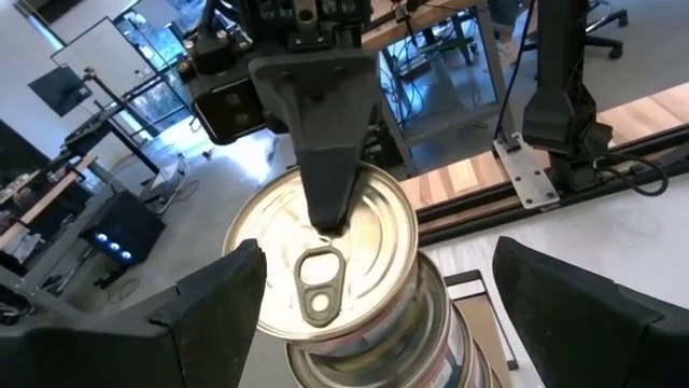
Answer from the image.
Input: Given the gripper's current pointing direction, how far ahead of the fingertips is the gold-lidded tin near (367, 257), in millimetres? Number only.
Output: 23
